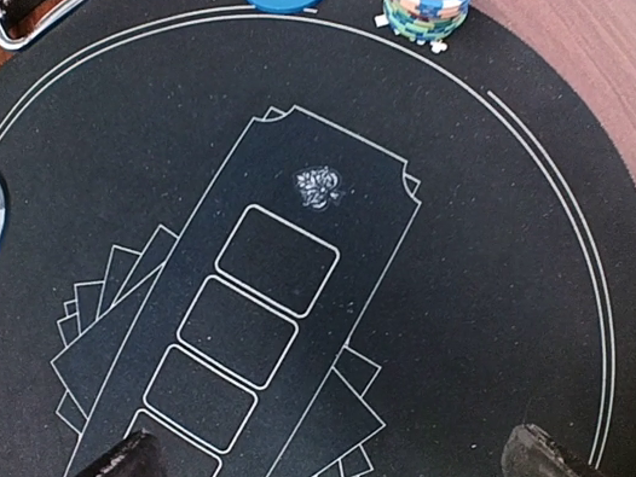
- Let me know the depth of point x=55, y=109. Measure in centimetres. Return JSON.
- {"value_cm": 19.0}
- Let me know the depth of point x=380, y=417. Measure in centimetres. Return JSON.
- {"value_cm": 16.1}
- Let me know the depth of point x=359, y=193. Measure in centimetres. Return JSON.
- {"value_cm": 17.7}
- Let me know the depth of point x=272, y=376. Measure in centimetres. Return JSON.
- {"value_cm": 16.6}
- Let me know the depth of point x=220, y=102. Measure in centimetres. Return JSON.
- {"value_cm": 18.7}
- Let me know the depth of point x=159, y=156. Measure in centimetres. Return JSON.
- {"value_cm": 18.4}
